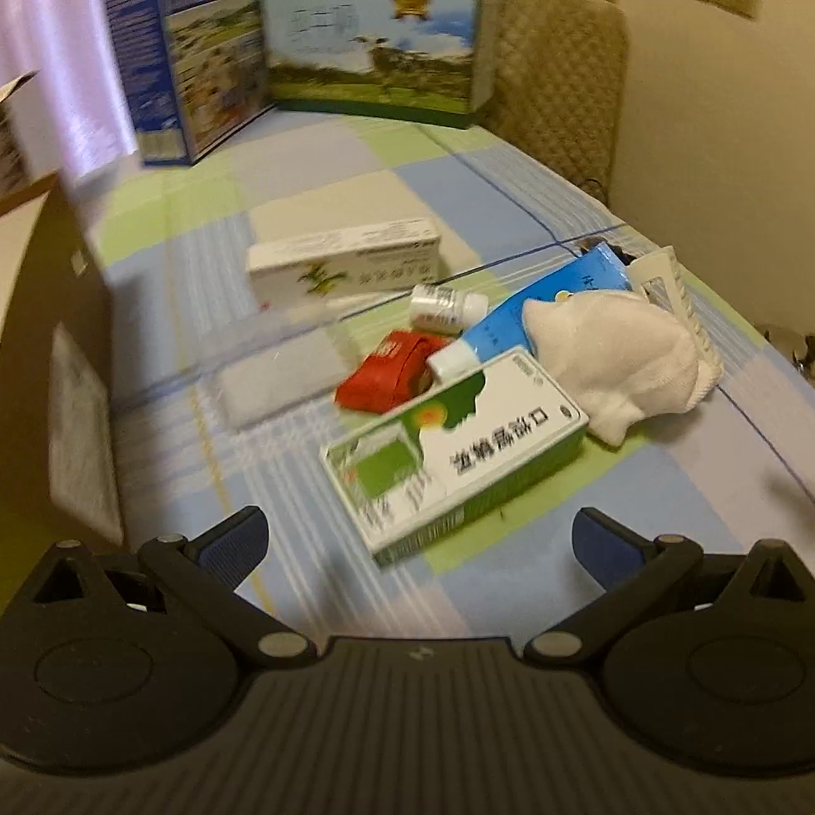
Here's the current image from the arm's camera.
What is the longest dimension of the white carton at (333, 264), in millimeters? roughly 123mm
